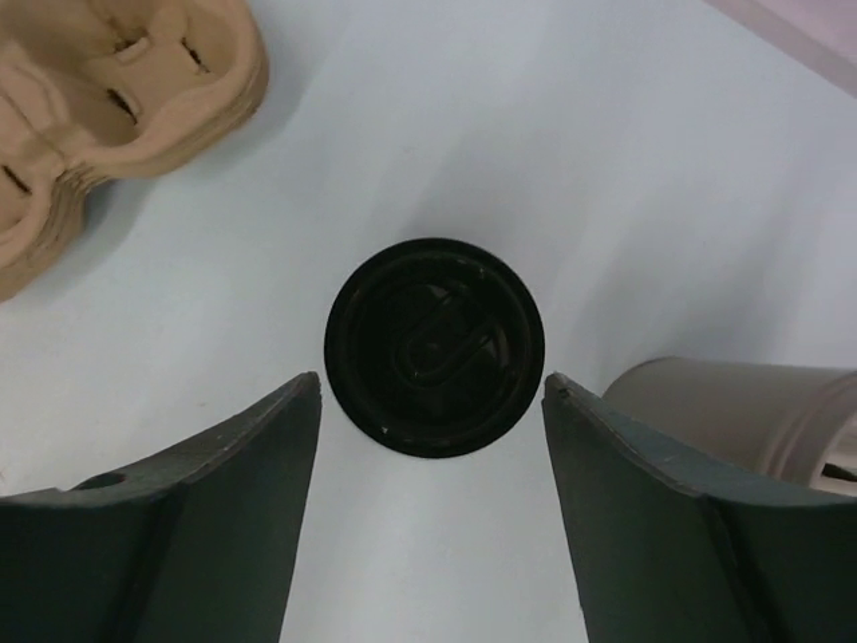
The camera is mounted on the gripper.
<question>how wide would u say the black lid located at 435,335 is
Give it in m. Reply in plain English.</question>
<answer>The estimated width of the black lid located at 435,335 is 0.089 m.</answer>
